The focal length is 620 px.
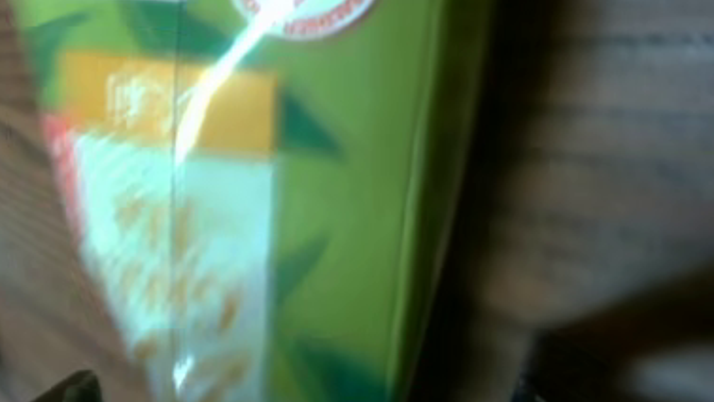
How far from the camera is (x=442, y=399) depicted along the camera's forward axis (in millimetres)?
115

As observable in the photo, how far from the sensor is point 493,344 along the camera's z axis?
105 millimetres

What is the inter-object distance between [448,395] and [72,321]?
14.1 centimetres

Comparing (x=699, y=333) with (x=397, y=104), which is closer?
(x=397, y=104)

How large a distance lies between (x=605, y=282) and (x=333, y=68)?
53 mm

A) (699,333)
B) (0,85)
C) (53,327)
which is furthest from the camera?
(53,327)

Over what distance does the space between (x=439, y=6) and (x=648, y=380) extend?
6.3 cm

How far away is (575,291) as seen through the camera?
0.309 ft

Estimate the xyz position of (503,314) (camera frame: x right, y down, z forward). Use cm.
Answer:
(2.3, 1.8, 10.3)

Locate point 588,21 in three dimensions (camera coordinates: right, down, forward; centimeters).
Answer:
(3.0, -2.3, 8.2)

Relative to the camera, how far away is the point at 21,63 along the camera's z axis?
0.172m

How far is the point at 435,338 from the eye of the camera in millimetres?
112

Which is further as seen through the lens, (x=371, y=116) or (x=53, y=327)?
(x=53, y=327)

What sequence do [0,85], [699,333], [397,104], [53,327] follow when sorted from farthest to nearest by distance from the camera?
1. [53,327]
2. [0,85]
3. [699,333]
4. [397,104]

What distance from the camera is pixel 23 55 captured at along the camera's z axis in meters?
0.170

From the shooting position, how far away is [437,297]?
0.109 m

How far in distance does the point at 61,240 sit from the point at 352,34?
0.523 ft

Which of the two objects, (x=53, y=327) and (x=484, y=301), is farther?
(x=53, y=327)

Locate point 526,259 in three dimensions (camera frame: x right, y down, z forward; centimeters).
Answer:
(2.6, 0.9, 9.7)

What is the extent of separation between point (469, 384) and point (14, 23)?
6.19 inches

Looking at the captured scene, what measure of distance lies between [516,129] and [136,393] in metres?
0.149

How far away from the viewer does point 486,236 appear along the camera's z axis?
0.100 m

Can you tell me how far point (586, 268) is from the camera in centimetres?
9.2
